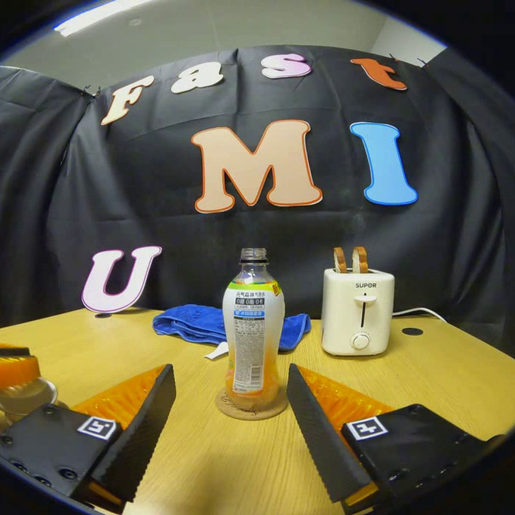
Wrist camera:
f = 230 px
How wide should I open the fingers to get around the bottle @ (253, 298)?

Approximately 5.8 cm

